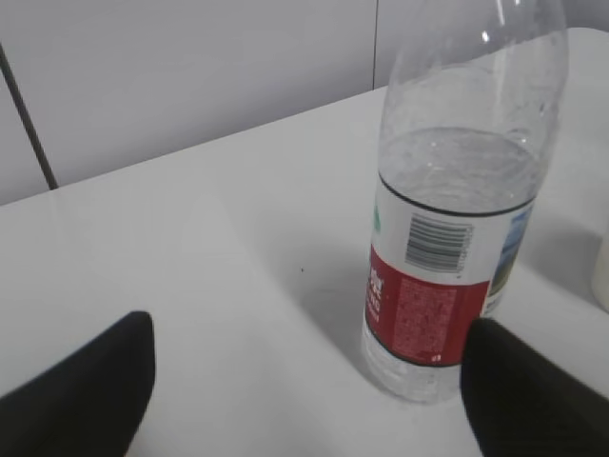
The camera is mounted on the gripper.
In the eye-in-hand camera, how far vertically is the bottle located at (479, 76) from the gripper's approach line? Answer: In the gripper's frame, the bottle located at (479, 76) sits relative to its pointing line, up or down, at 2.3 inches up.
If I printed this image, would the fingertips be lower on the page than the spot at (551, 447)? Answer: No.
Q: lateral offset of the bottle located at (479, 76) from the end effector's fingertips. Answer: In the left-right direction, the bottle located at (479, 76) is displaced from the claw by 2.2 inches right.
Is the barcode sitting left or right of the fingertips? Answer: Compared with the jaws, the barcode is off to the right.
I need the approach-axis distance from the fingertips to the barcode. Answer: The remaining forward travel before the fingers are even with the barcode is 2.3 inches.
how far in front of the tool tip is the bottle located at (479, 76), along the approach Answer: The fingertips would come level with the bottle located at (479, 76) after a forward move of 2.6 inches.
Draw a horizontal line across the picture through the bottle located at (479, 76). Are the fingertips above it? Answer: No.
